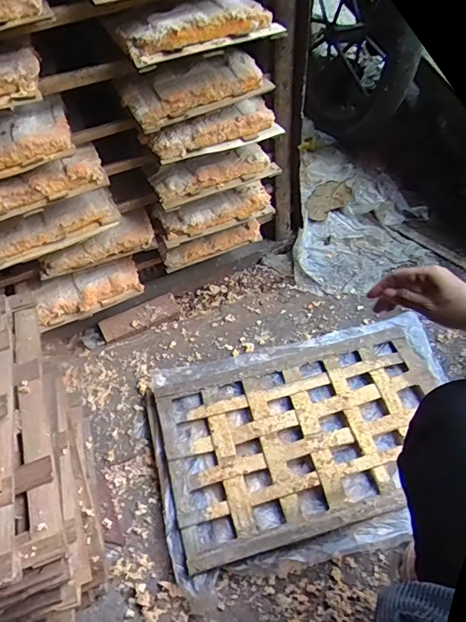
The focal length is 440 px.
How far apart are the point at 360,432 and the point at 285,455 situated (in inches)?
5.62

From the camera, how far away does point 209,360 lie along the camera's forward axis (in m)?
0.913

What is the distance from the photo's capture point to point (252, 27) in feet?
2.046

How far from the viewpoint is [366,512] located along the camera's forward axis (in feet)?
2.330

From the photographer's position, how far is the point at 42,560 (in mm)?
404

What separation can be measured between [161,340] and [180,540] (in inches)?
15.49

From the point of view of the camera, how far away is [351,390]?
2.754 ft

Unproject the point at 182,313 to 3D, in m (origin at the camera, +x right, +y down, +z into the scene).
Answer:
(-0.115, 0.005, 1.005)

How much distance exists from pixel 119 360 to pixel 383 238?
26.12 inches

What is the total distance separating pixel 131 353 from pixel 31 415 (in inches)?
17.19

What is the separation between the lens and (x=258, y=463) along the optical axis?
0.766 metres

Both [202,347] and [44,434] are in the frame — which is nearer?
[44,434]

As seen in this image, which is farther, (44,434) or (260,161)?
(260,161)

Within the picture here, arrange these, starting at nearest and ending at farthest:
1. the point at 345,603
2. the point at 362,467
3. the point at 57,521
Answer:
the point at 57,521
the point at 345,603
the point at 362,467

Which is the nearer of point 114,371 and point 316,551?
point 316,551

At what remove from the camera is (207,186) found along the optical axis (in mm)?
783

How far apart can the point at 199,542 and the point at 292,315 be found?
0.483 m

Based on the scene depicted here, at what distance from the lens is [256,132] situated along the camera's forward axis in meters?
0.742

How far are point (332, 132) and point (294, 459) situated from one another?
0.841m

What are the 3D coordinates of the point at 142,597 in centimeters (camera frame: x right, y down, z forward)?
(-14.1, 44.3, 68.0)

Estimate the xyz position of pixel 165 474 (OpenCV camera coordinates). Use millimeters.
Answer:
(-118, 286, 769)

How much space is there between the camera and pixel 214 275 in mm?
1045

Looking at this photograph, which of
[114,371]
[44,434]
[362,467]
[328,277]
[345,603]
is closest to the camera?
[44,434]
